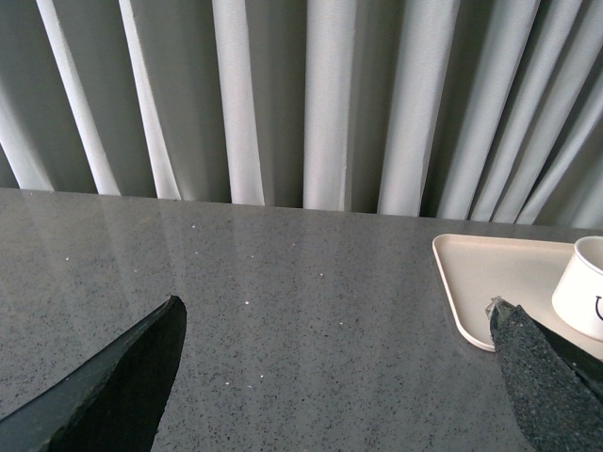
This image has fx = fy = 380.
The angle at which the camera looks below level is 31°.
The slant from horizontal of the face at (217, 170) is 86°.
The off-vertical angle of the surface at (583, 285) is 3°.
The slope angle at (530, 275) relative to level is 1°.
